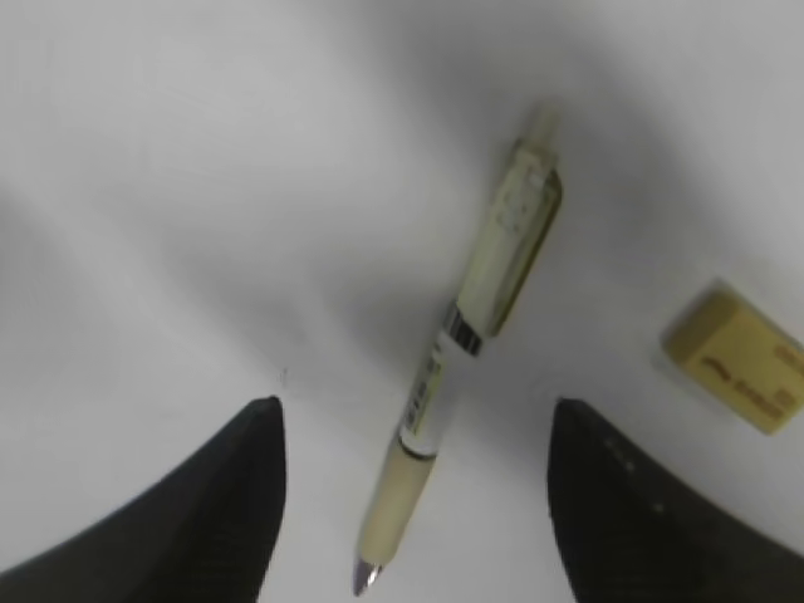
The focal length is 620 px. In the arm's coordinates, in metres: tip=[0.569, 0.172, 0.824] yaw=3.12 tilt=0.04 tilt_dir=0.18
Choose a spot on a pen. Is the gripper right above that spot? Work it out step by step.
Pen: pixel (471, 334)
Going straight down, the gripper lands at: (421, 342)
Offset right in the image ≈ 0.013 m
Offset up in the image ≈ 0.006 m
Image right, in the arm's axes = (cos(yaw), sin(yaw)) = (cos(3.12), sin(3.12)) = (-1.000, 0.022)
Image up, in the arm's axes = (-sin(yaw), cos(yaw)) = (-0.022, -1.000)
Move = offset right * image right + offset up * image up = 0.013 * (-1.000, 0.022) + 0.006 * (-0.022, -1.000) = (-0.013, -0.006) m
New position = tip + move = (0.569, 0.172) + (-0.013, -0.006) = (0.556, 0.166) m
Distance to move = sqrt((-0.013)^2 + (-0.006)^2) = 0.014 m
Lined up (within 0.02 m)? 0.014 < 0.02, so yes
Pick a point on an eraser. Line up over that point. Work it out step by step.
Eraser: pixel (738, 373)
Going straight down, the gripper lands at: (421, 342)
Offset right in the image ≈ 0.079 m
Offset up in the image ≈ -0.002 m
Image right, in the arm's axes = (cos(yaw), sin(yaw)) = (cos(3.12), sin(3.12)) = (-1.000, 0.022)
Image up, in the arm's axes = (-sin(yaw), cos(yaw)) = (-0.022, -1.000)
Move = offset right * image right + offset up * image up = 0.079 * (-1.000, 0.022) + (-0.002) * (-0.022, -1.000) = (-0.079, 0.004) m
New position = tip + move = (0.569, 0.172) + (-0.079, 0.004) = (0.490, 0.176) m
Distance to move = sqrt((-0.079)^2 + 0.004^2) = 0.079 m
Lined up already (within 0.02 m)? 0.079 >= 0.02, so no
